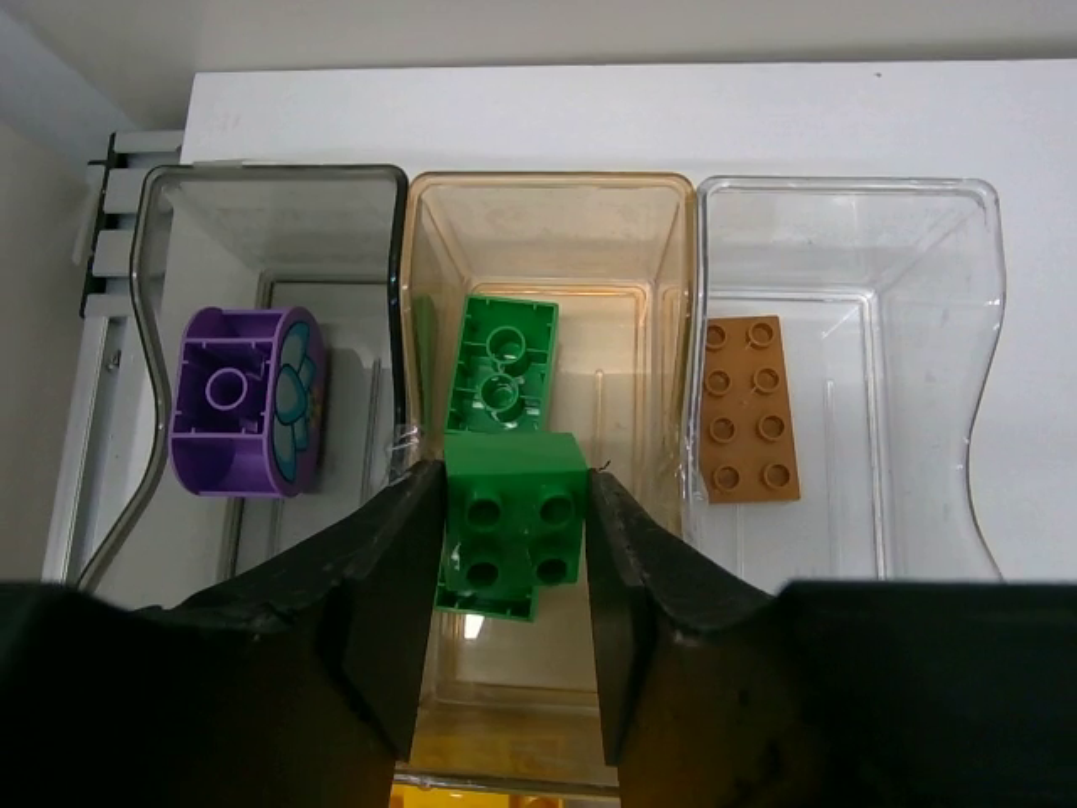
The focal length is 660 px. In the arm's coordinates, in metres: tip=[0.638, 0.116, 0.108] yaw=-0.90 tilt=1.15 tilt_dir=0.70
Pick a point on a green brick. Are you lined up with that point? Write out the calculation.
Green brick: pixel (498, 394)
Spot straight below the gripper: (511, 483)
Error right in the image ~ -0.012 m
Error up in the image ~ 0.039 m
Image right, in the arm's axes = (cos(yaw), sin(yaw)) = (cos(-0.90), sin(-0.90)) = (0.622, -0.783)
Image up, in the arm's axes = (-sin(yaw), cos(yaw)) = (0.783, 0.622)
Move = error right * image right + error up * image up = -0.012 * (0.622, -0.783) + 0.039 * (0.783, 0.622) = (0.023, 0.034) m
Goal = tip + move = (0.638, 0.116) + (0.023, 0.034) = (0.661, 0.150) m
Length of the move = sqrt(0.023**2 + 0.034**2) = 0.041 m
Lined up (within 0.02 m)? 0.041 >= 0.02, so no
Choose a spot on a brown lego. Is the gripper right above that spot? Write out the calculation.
Brown lego: pixel (746, 419)
Spot straight below the gripper: (511, 483)
Error right in the image ~ 0.070 m
Error up in the image ~ 0.032 m
Image right, in the arm's axes = (cos(yaw), sin(yaw)) = (cos(-0.90), sin(-0.90)) = (0.622, -0.783)
Image up, in the arm's axes = (-sin(yaw), cos(yaw)) = (0.783, 0.622)
Move = error right * image right + error up * image up = 0.070 * (0.622, -0.783) + 0.032 * (0.783, 0.622) = (0.069, -0.035) m
Goal = tip + move = (0.638, 0.116) + (0.069, -0.035) = (0.707, 0.081) m
Length of the move = sqrt(0.069**2 + (-0.035)**2) = 0.077 m
Lined up (within 0.02 m)? 0.077 >= 0.02, so no
